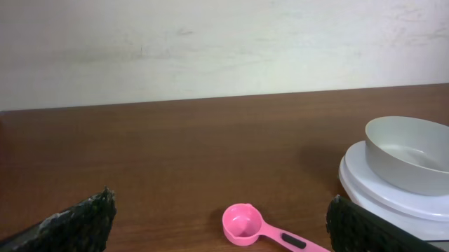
Give the distance from the end effector fingertips to the white scale at [417, 213]. Use centimetres. Reply in plain English. Answer: Straight-line range from the fingertips to the white scale at [417, 213]: 26.8 cm.
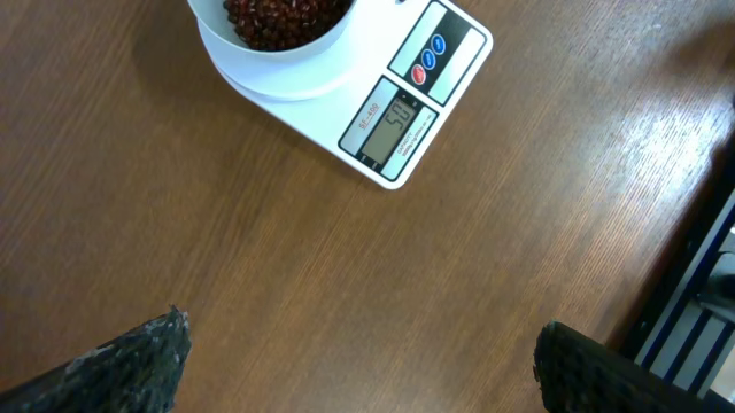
Give the distance from the end effector fingertips to the scale at [365, 96]. Use centimetres. Reply in plain English. Answer: Straight-line range from the fingertips to the scale at [365, 96]: 23.4 cm.
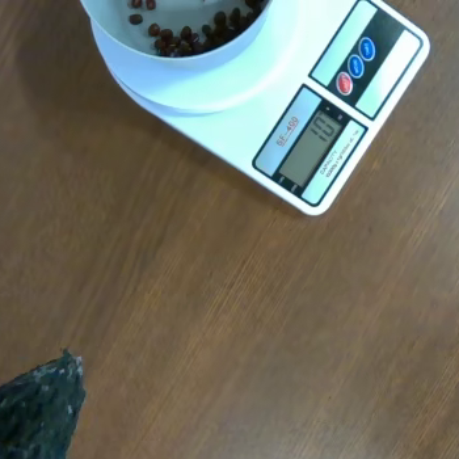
Give the distance from the end effector fingertips to the white scale at [285, 109]. Use centimetres. Reply in plain English. Answer: Straight-line range from the fingertips to the white scale at [285, 109]: 23.4 cm.
